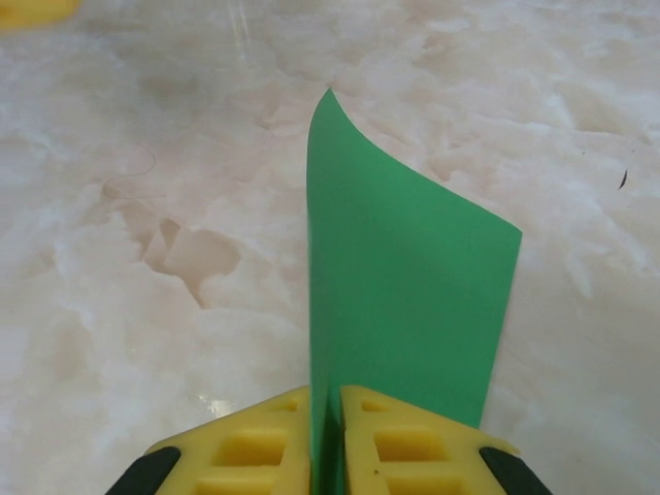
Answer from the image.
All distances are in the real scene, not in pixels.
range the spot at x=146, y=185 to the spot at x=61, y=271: 4.8 centimetres
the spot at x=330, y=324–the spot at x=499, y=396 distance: 5.7 centimetres
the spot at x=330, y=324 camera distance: 13.7 centimetres
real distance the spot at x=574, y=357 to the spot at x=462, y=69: 15.8 centimetres
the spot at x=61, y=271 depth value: 14.9 centimetres
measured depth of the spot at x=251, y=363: 13.0 centimetres
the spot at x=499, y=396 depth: 12.4 centimetres
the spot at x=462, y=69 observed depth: 21.6 centimetres
